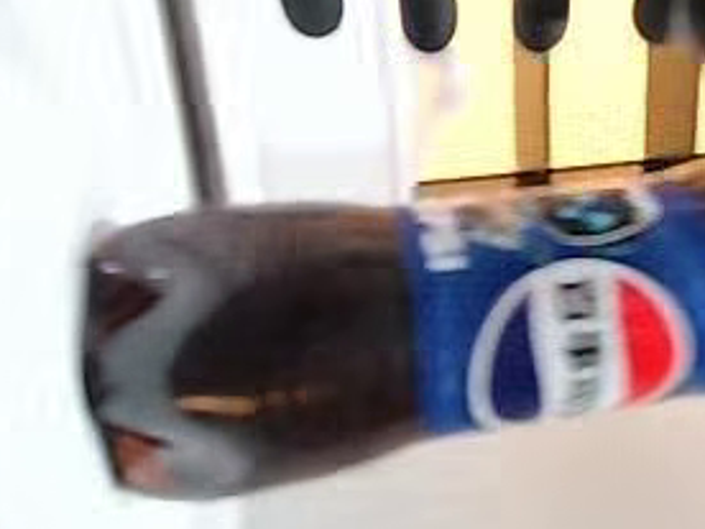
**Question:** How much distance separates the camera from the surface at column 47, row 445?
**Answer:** around 14.8 centimetres

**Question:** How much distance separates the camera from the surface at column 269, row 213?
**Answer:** around 17.7 centimetres

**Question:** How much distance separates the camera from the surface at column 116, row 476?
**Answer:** around 17.6 centimetres

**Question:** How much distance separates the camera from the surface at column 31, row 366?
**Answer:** around 14.4 centimetres

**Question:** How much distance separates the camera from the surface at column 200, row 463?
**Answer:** around 16.6 centimetres

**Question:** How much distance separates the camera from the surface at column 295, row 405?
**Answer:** around 16.1 centimetres

